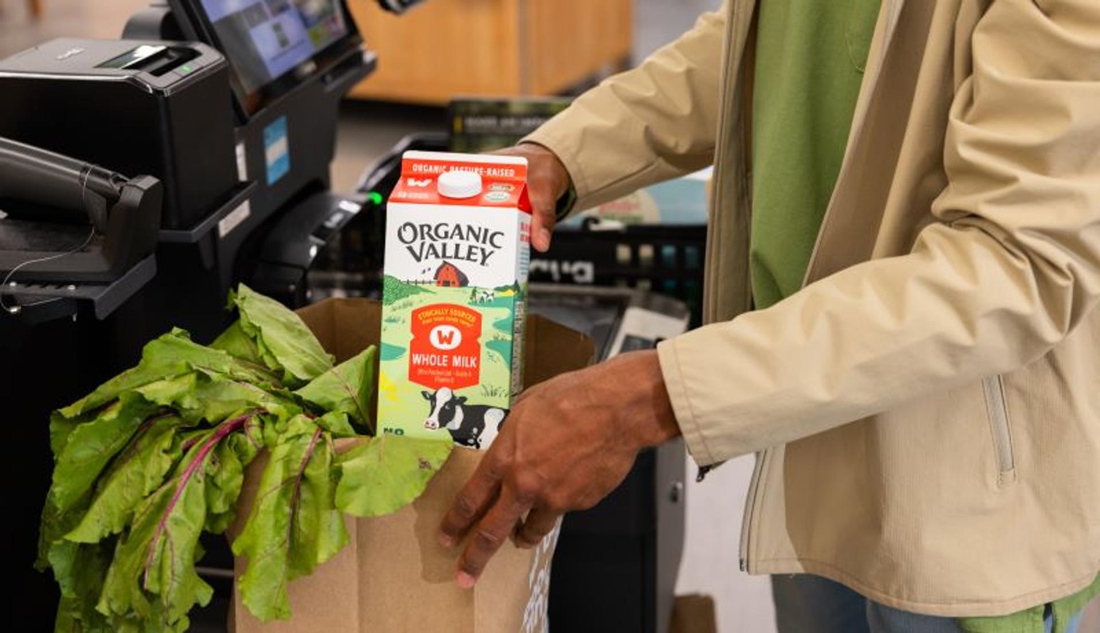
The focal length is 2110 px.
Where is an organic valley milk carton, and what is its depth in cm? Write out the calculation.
Position in the image: (454, 295)
Endpoints: (442, 436), (467, 154)
Size in the image = √((467 − 442)² + (436 − 154)²) = 283 px
Real size ≈ 20.8 cm
Depth = focal length × real size ÷ size in the image = 2110 × 20.8 ÷ 283 = 155.1 cm
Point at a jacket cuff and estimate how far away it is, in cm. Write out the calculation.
Position in the image: (683, 405)
Endpoints: (662, 342), (704, 466)
Size in the image = √((704 − 662)² + (466 − 342)²) = 131 px
Real size ≈ 9.0 cm
Depth = focal length × real size ÷ size in the image = 2110 × 9.0 ÷ 131 = 145.0 cm
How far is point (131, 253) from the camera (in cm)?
169.0
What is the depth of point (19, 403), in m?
1.782
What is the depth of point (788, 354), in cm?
144.2
